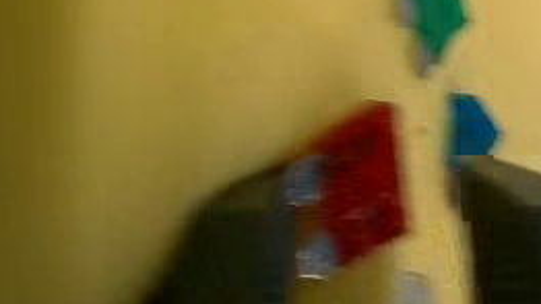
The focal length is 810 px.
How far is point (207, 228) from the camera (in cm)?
7.7
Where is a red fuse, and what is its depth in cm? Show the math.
Pixel: (347, 178)
Opposite edges: (337, 126), (352, 262)
Size in the image = sqrt((352 - 337)^2 + (262 - 126)^2) = 137 px
Real size ≈ 1.6 cm
Distance = focal length * real size / size in the image = 810 * 1.6 / 137 = 9.5 cm
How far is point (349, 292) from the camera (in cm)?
10.5
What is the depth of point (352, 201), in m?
0.096
